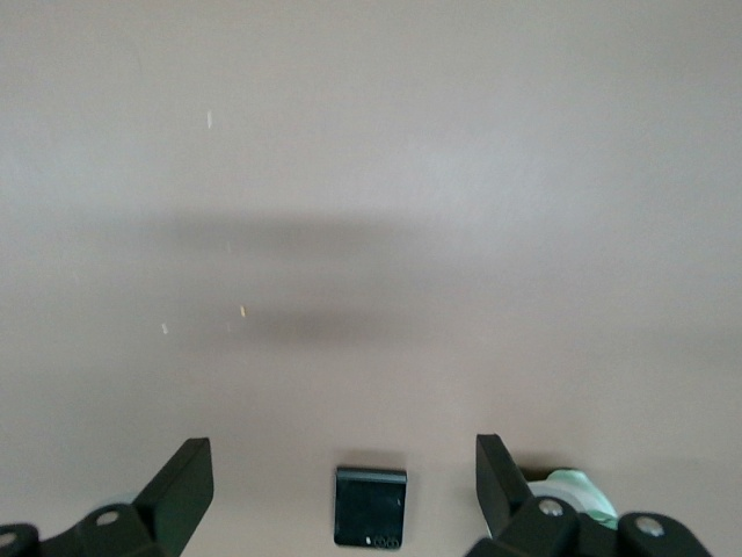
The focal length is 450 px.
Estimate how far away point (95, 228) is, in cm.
42.3
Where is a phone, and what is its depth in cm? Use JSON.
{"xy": [372, 507], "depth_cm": 45.0}
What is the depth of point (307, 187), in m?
0.409
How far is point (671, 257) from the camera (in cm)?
40.5
